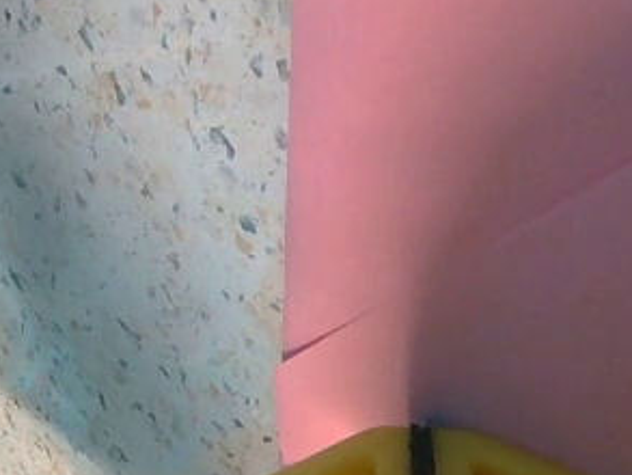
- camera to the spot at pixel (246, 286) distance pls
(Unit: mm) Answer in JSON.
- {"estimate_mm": 111}
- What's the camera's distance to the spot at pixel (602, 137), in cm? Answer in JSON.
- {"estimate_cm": 6.4}
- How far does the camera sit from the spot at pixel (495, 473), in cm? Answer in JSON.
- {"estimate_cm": 8.0}
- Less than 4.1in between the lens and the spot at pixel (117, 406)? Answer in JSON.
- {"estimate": false}
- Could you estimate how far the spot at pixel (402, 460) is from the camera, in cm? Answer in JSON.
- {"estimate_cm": 8.3}
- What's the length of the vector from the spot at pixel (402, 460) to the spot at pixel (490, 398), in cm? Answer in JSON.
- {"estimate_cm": 1.1}
